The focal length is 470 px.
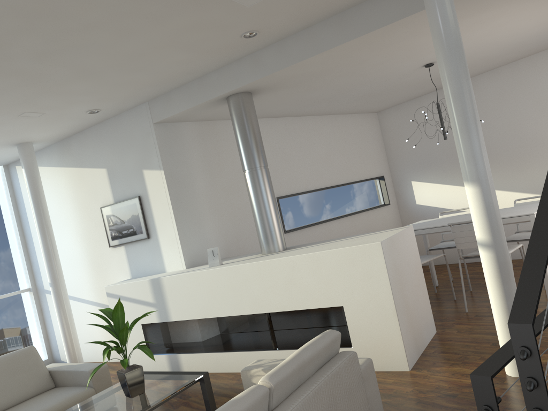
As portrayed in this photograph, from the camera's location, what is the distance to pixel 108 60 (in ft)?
10.3

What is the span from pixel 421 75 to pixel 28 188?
414cm

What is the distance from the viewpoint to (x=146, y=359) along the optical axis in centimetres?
429

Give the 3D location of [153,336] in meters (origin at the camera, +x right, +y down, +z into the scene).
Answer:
(-1.07, 1.06, 4.23)

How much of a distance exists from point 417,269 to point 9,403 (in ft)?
10.2

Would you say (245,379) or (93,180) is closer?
(245,379)

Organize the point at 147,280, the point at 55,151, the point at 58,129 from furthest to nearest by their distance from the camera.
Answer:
the point at 55,151, the point at 58,129, the point at 147,280

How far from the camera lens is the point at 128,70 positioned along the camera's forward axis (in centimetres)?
343

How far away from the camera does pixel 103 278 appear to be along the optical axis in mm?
4939

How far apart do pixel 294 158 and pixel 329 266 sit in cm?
244

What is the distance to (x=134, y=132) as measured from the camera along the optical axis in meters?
4.43

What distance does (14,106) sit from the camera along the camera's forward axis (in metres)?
3.64

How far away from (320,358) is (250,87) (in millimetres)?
2432

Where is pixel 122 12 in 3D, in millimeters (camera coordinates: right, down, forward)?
(-815, -1103, 2549)

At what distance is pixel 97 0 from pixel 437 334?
10.3 ft

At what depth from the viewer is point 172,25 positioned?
9.36 ft

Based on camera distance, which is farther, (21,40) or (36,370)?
(36,370)

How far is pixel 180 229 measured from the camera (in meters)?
4.34

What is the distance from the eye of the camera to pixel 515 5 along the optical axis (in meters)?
3.28

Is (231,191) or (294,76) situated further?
(231,191)

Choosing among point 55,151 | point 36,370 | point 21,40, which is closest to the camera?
point 21,40

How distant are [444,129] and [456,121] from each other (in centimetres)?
194

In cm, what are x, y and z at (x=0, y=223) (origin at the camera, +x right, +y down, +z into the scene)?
(-314, 6, 546)
